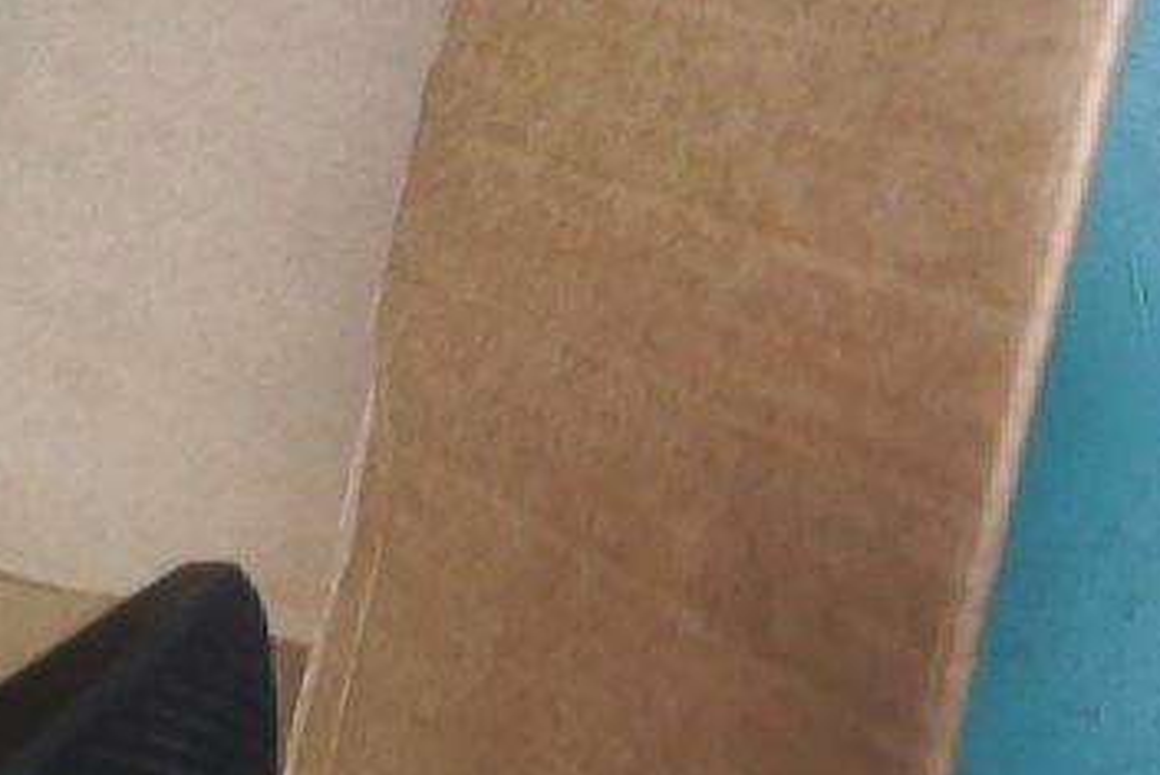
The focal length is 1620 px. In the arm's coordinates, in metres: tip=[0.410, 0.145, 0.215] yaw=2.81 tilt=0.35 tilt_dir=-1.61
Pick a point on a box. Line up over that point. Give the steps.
Box: at (28, 173)
Going straight down, the gripper lands at: (904, 445)
Offset right in the image ≈ -0.140 m
Offset up in the image ≈ 0.040 m
Image right, in the arm's axes = (cos(yaw), sin(yaw)) = (cos(2.81), sin(2.81)) = (-0.946, 0.326)
Image up, in the arm's axes = (-sin(yaw), cos(yaw)) = (-0.326, -0.946)
Move = offset right × image right + offset up × image up = -0.140 × (-0.946, 0.326) + 0.040 × (-0.326, -0.946) = (0.119, -0.083) m
Goal = tip + move = (0.410, 0.145) + (0.119, -0.083) = (0.529, 0.062) m
Distance to move = √(0.119² + (-0.083)²) = 0.145 m
Lined up before the move (within 0.02 m)? 0.145 ≥ 0.02, so no
